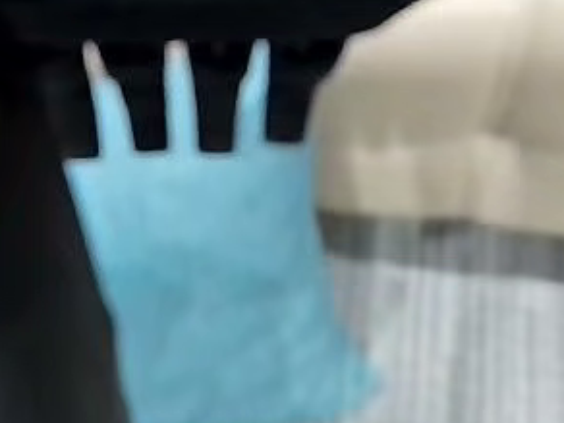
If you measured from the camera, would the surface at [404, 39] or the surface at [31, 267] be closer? surface at [31, 267]
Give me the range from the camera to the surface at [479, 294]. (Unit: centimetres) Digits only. 62.6
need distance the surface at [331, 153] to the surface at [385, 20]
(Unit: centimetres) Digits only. 39.6
